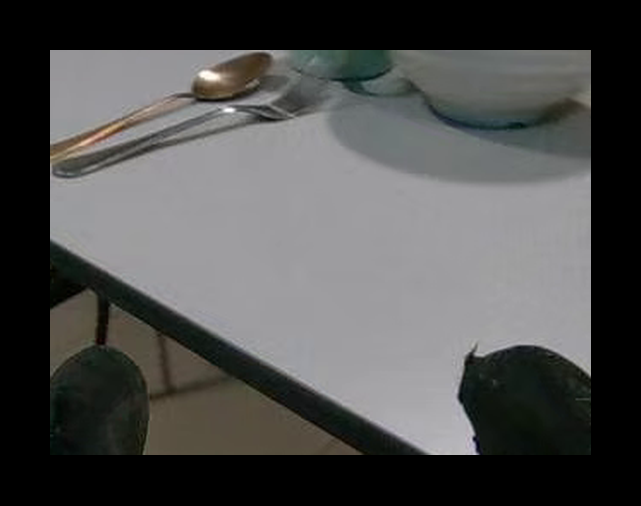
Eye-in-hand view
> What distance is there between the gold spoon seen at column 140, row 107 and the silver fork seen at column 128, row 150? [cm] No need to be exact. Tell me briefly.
About 6 cm, straight-line.
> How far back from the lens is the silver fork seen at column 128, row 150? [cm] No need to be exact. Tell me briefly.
Around 37 cm.
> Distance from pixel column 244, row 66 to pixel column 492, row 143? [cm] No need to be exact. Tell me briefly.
Roughly 17 cm in a straight line.
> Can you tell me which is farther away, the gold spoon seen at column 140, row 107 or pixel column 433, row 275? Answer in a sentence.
The gold spoon seen at column 140, row 107 is the more distant one.
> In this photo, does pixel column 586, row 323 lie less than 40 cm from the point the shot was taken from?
Yes.
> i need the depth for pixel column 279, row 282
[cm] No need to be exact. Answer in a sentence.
Pixel column 279, row 282 sits about 28 cm away.
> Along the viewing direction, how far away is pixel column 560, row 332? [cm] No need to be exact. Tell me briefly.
Roughly 26 cm from the viewpoint.
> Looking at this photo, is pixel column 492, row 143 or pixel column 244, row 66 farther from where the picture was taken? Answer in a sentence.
Pixel column 244, row 66 lies farther out.
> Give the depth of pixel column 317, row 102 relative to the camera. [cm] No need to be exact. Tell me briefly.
Maybe 44 cm.
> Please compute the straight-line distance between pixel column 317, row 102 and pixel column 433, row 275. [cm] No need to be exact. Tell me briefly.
Somewhere around 19 cm.
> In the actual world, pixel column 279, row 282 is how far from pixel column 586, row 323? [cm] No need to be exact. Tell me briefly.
About 12 cm apart.
